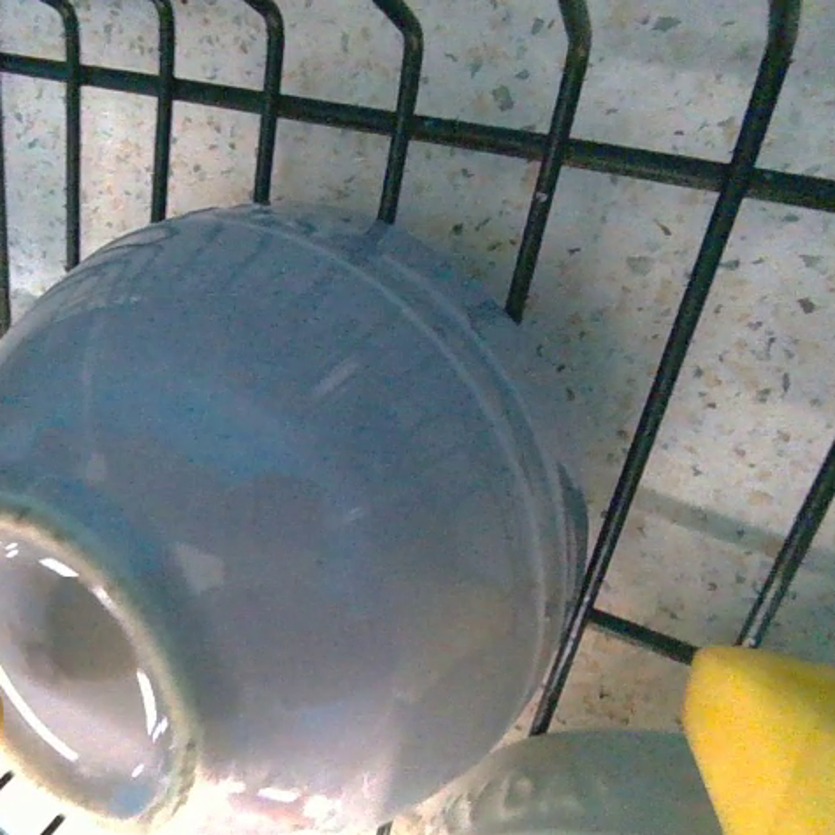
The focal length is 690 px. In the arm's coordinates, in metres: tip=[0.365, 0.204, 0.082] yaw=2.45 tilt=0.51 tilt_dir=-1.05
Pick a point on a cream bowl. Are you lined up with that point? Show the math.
Cream bowl: at (591, 793)
Spot straight below the gripper: (339, 684)
Gap right in the picture ≈ 0.031 m
Gap up in the picture ≈ -0.031 m
Picture right, in the arm's axes = (cos(yaw), sin(yaw)) = (cos(2.45), sin(2.45)) = (-0.770, 0.638)
Picture up, in the arm's axes = (-sin(yaw), cos(yaw)) = (-0.638, -0.770)
Move = gap right × picture right + gap up × picture up = 0.031 × (-0.770, 0.638) + (-0.031) × (-0.638, -0.770) = (-0.004, 0.044) m
Goal = tip + move = (0.365, 0.204) + (-0.004, 0.044) = (0.361, 0.248) m
Distance to move = √((-0.004)² + 0.044²) = 0.044 m
Lined up (within 0.02 m)? 0.044 ≥ 0.02, so no
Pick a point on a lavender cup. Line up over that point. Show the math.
Lavender cup: at (276, 510)
Spot straight below the gripper: (339, 684)
Gap right in the picture ≈ -0.005 m
Gap up in the picture ≈ 0.027 m
Picture right, in the arm's axes = (cos(yaw), sin(yaw)) = (cos(2.45), sin(2.45)) = (-0.770, 0.638)
Picture up, in the arm's axes = (-sin(yaw), cos(yaw)) = (-0.638, -0.770)
Move = gap right × picture right + gap up × picture up = -0.005 × (-0.770, 0.638) + 0.027 × (-0.638, -0.770) = (-0.013, -0.024) m
Goal = tip + move = (0.365, 0.204) + (-0.013, -0.024) = (0.352, 0.180) m
Distance to move = √((-0.013)² + (-0.024)²) = 0.027 m
Lined up before moving (within 0.02 m)? 0.027 ≥ 0.02, so no
